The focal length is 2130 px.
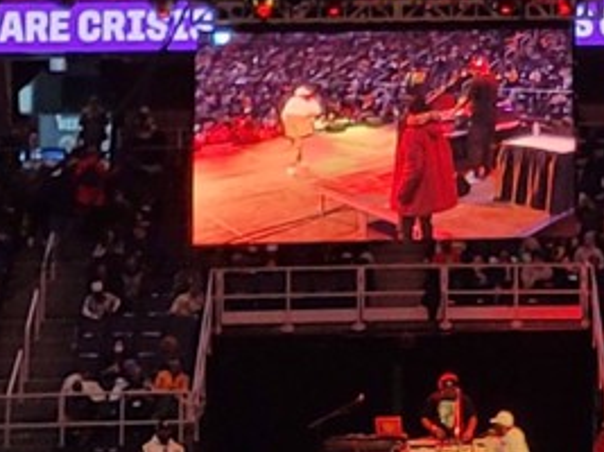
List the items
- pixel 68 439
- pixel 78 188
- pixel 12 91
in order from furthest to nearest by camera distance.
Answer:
pixel 12 91 > pixel 78 188 > pixel 68 439

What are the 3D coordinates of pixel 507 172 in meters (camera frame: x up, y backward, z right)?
(0.63, -25.23, 2.44)

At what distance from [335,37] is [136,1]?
3791 millimetres

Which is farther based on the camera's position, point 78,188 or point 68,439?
point 78,188

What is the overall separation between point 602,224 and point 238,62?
4.99 m

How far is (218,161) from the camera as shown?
84.9 feet

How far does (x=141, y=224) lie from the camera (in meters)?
27.7

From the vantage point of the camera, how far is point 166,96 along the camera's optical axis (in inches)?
1275

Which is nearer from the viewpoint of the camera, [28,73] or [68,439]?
[68,439]

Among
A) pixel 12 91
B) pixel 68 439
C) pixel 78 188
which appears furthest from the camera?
pixel 12 91

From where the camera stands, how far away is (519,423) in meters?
24.1

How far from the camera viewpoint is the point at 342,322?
2435cm

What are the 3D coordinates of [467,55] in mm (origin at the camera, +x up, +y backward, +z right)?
(2033, -25414, 1966)

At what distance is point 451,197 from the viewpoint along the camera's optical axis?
82.6 feet

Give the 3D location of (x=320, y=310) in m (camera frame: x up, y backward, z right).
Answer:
(-0.98, -24.70, 0.21)

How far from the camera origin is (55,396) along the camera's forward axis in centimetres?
2242

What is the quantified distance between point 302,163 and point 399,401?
3282mm

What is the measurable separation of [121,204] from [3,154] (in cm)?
317

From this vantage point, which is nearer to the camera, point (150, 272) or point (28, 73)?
point (150, 272)

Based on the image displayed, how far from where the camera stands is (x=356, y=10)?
81.4 ft

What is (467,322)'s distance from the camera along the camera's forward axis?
2412 centimetres

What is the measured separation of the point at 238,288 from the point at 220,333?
68.5 inches

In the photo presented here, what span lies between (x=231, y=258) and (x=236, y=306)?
3.87 ft
